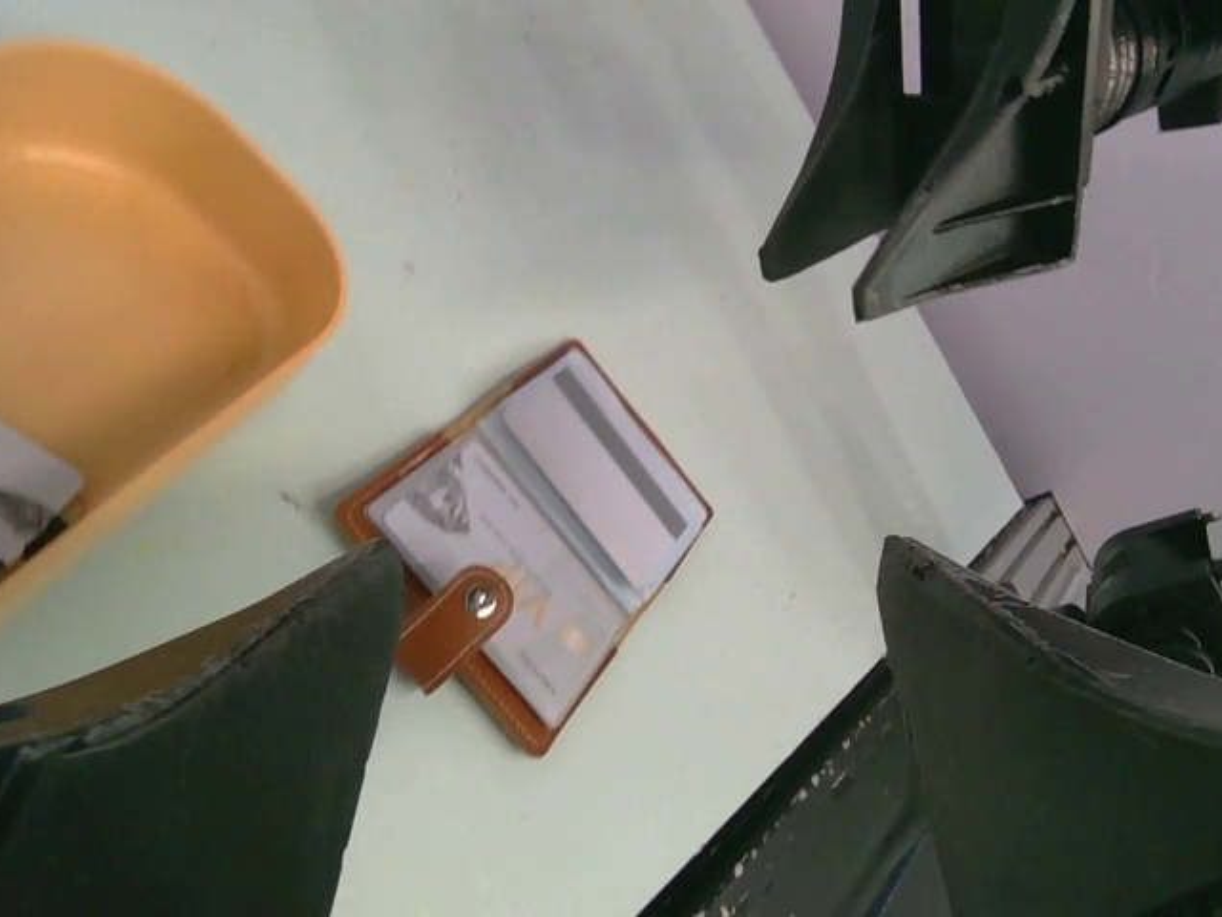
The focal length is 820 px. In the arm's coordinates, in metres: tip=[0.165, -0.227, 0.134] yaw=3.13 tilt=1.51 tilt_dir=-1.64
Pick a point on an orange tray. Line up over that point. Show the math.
Orange tray: at (88, 268)
Spot straight below the gripper: (327, 721)
Offset right in the image ≈ -0.098 m
Offset up in the image ≈ 0.108 m
Image right, in the arm's axes = (cos(yaw), sin(yaw)) = (cos(3.13), sin(3.13)) = (-1.000, 0.012)
Image up, in the arm's axes = (-sin(yaw), cos(yaw)) = (-0.012, -1.000)
Move = offset right × image right + offset up × image up = -0.098 × (-1.000, 0.012) + 0.108 × (-0.012, -1.000) = (0.097, -0.109) m
Target = tip + move = (0.165, -0.227) + (0.097, -0.109) = (0.262, -0.336) m
Distance to move = √(0.097² + (-0.109)²) = 0.146 m
Lined up before moving (within 0.02 m)? 0.146 ≥ 0.02, so no
